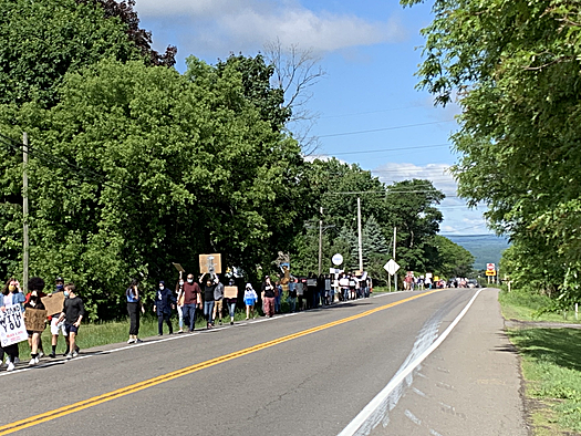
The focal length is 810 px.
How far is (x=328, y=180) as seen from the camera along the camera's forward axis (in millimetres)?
46722

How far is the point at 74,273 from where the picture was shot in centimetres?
3136

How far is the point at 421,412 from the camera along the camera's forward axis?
10.6m

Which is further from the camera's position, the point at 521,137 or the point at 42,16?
the point at 42,16

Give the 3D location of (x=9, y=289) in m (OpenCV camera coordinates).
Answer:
(-5.97, 1.52, 17.03)

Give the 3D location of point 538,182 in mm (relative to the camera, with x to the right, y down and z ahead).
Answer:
(3647, -530, 11926)

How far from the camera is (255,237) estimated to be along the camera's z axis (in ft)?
121

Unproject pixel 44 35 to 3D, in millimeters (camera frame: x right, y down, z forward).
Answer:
(-11318, -8387, 36864)

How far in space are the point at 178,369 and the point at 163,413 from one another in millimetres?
4722

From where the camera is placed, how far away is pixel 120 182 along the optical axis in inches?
1210

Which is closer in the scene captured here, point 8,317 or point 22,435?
point 22,435

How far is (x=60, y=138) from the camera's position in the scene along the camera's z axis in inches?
1309

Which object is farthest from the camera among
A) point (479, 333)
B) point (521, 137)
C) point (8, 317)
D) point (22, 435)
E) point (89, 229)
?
point (89, 229)

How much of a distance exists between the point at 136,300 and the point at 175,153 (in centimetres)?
1118

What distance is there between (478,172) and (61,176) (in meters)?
19.6

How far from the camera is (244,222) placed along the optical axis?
36.7 metres

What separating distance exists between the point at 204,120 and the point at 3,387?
68.8 feet

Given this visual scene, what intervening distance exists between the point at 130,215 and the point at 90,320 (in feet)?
16.6

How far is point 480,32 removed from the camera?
10422 mm

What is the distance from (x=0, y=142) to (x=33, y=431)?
25.1m

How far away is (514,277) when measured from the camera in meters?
19.1

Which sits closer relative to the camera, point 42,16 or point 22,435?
point 22,435

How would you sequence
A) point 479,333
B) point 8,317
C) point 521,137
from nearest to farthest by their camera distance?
point 521,137 → point 8,317 → point 479,333
